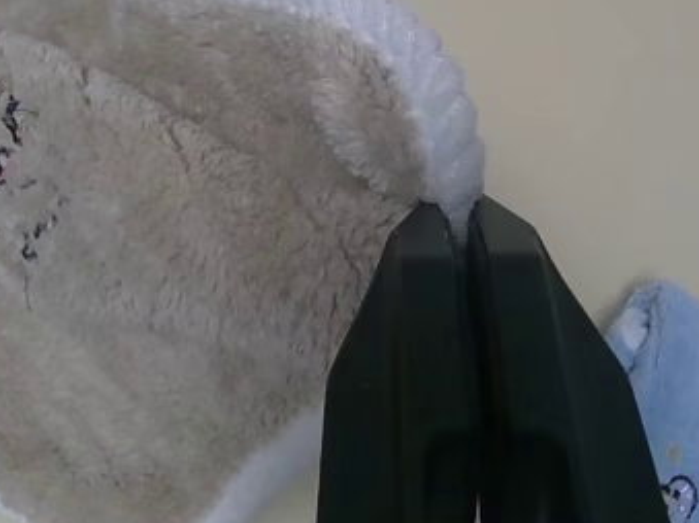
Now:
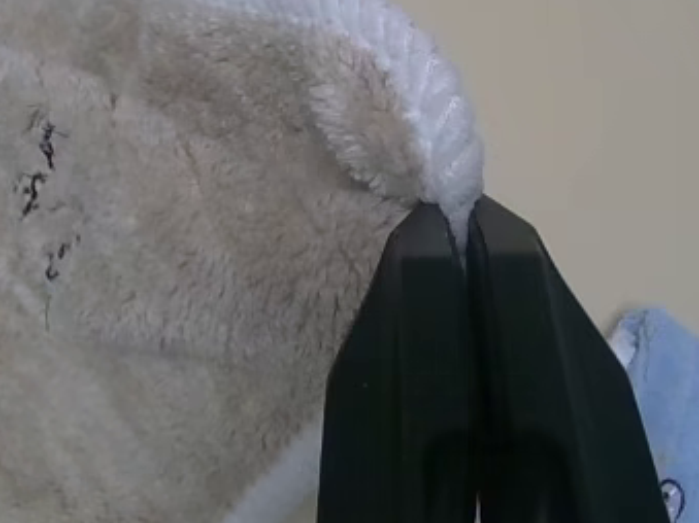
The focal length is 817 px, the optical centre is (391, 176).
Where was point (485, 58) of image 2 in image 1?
[472, 13]
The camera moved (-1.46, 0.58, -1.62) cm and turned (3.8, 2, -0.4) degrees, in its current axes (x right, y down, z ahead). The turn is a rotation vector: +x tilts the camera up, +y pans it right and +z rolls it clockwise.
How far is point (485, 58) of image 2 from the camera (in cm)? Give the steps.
Same point in image 1: (472, 13)
Lens distortion: small
Without the rotation = (472, 13) rotated by (-3.8, -2, 0.4) degrees = (443, 70)
Parallax in x = 443 - 485 = -42 px
Pixels from centre = 443 - 391 = 52 px
Depth = (focal length × move right - pixels from centre × move ahead) / parallax = (817 × (-1.46) - 52 × (-1.62)) / (-42) = (-1192.82 - (-84.24)) / (-42) = -1108.58 / (-42) = 26.4 cm
